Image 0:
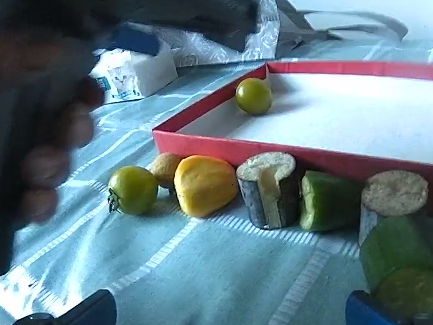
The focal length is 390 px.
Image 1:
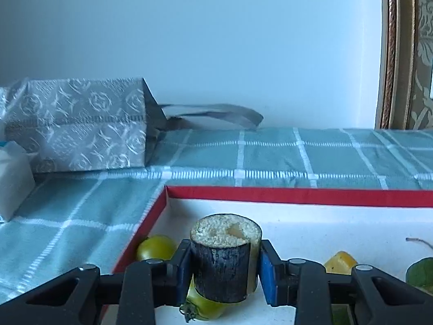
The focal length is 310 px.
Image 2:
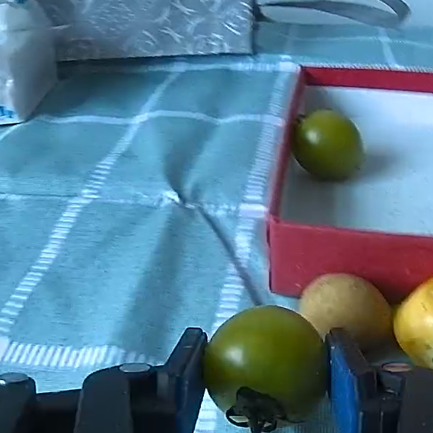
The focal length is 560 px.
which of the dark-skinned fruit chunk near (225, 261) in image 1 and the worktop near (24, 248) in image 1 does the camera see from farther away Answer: The worktop, I'd say.
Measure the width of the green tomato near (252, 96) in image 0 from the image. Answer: About 0.034 m, judging by the image.
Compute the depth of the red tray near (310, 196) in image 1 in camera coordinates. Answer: It's about 0.277 m away.
